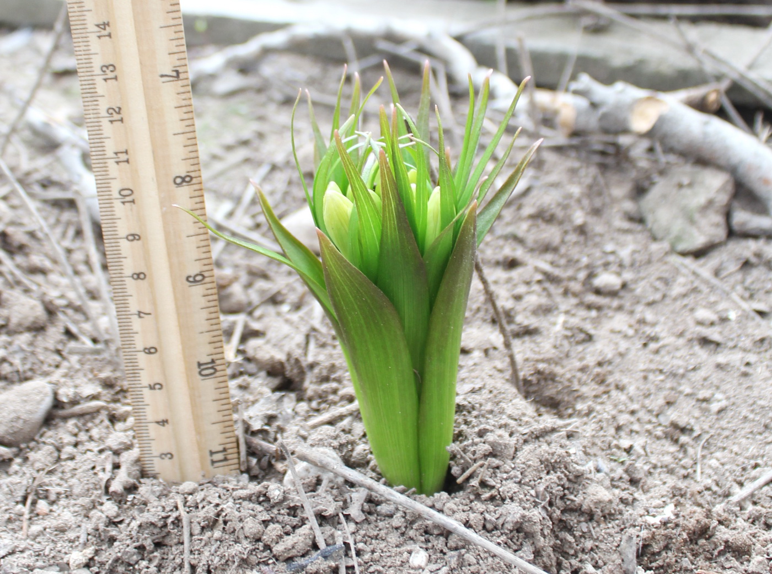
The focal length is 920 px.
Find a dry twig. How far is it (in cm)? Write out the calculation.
Pixel: (501, 327)
Edge pixels: (478, 258), (524, 395)
Span in the image = sqrt((524 - 478)**2 + (395 - 258)**2) = 145 px
Actual span ~ 4.5 cm
Depth = focal length * actual span / span in the image = 920 * 4.5 / 145 = 28.6 cm
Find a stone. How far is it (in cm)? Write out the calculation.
Pixel: (689, 208)
Edge pixels: (652, 235), (731, 177)
Span in the image = sqrt((731 - 652)**2 + (235 - 177)**2) = 98 px
Actual span ~ 4.2 cm
Depth = focal length * actual span / span in the image = 920 * 4.2 / 98 = 39.4 cm
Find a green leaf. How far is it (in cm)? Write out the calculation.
Pixel: (444, 359)
Edge pixels: (425, 491), (474, 202)
Span in the image = sqrt((474 - 425)**2 + (491 - 202)**2) = 293 px
Actual span ~ 7.8 cm
Depth = focal length * actual span / span in the image = 920 * 7.8 / 293 = 24.5 cm
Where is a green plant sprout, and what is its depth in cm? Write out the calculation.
Pixel: (397, 263)
Edge pixels: (385, 65), (403, 485)
Span in the image = sqrt((403 - 385)**2 + (485 - 65)**2) = 420 px
Actual span ~ 10.8 cm
Depth = focal length * actual span / span in the image = 920 * 10.8 / 420 = 23.7 cm
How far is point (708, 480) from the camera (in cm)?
28.2
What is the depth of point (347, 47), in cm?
52.8
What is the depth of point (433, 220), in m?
0.232
